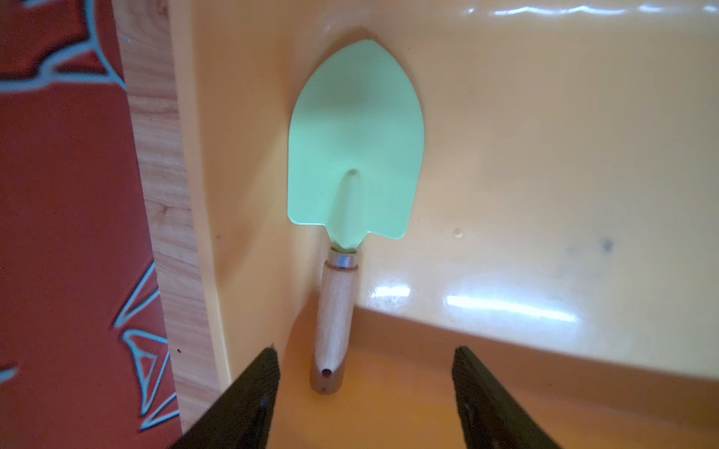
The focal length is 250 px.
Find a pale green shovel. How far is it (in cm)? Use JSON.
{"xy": [355, 127], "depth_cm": 13.1}
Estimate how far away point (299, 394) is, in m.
0.16
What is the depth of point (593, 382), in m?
0.16
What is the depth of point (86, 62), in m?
0.18
